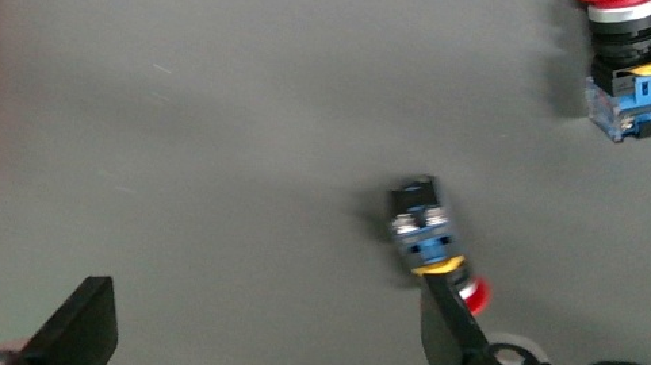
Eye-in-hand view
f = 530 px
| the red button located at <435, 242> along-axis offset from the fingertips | 0.119 m |
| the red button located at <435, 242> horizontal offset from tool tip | 0.082 m to the right |
